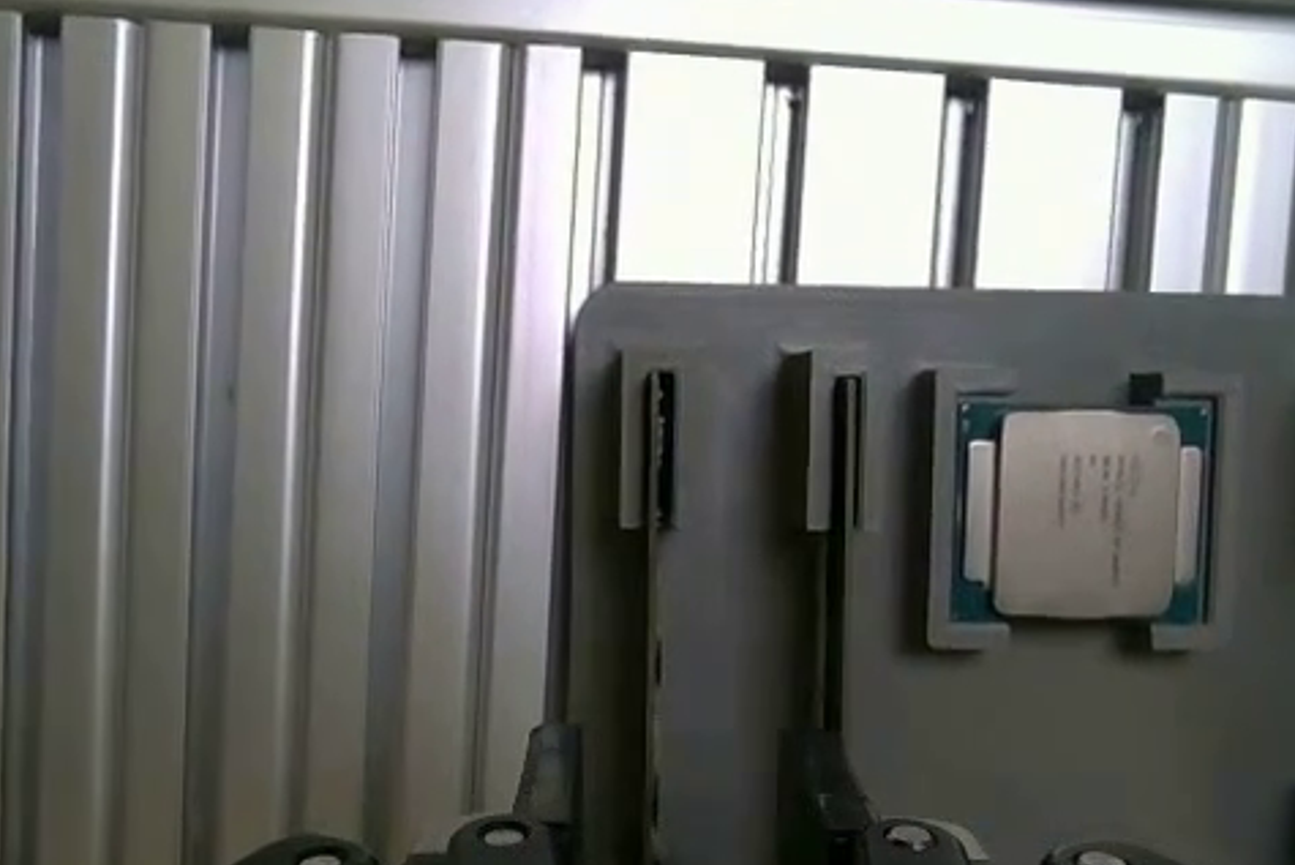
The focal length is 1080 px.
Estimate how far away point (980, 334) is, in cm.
23.1
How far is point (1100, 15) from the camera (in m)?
0.236
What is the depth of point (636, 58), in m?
0.233
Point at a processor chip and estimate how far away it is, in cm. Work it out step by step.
Location: (1083, 547)
Endpoints: (1085, 410), (1085, 618)
Size in pixels = 618 − 410 = 208 px
Actual size ≈ 4.3 cm
Depth = focal length × actual size ÷ size in pixels = 1080 × 4.3 ÷ 208 = 22.3 cm
